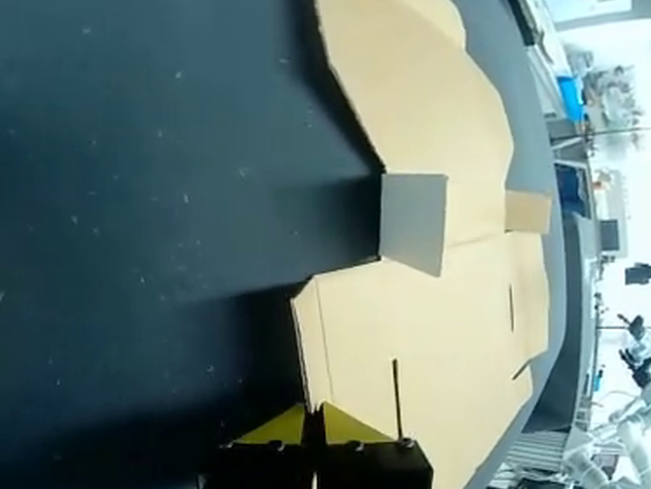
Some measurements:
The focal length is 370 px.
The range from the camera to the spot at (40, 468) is 57 millimeters.
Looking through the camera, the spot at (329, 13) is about 150 millimeters away.
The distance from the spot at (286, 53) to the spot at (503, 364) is 279 millimeters.
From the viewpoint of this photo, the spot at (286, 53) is 133 millimeters away.
